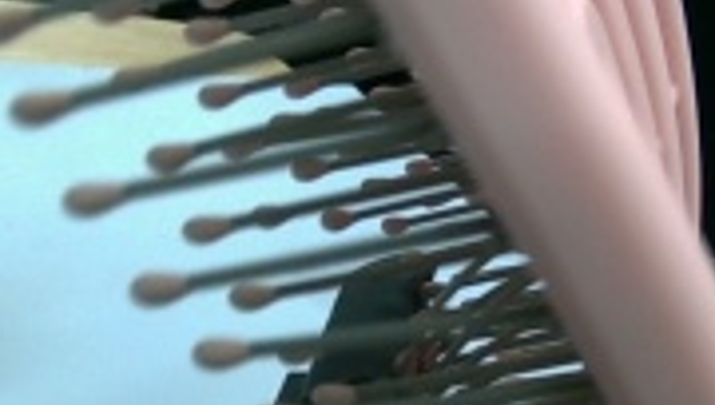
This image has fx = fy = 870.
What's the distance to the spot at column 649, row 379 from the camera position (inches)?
Roughly 2.2 in.
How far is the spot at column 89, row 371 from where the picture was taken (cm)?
It's roughly 29.0 cm from the lens.
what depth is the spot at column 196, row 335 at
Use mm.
326 mm, roughly.
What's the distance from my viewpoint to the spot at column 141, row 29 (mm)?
The depth is 567 mm.
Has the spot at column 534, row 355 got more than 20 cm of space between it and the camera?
nope
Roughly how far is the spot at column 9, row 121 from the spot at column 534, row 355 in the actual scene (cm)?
Best guess: 35.6 cm.
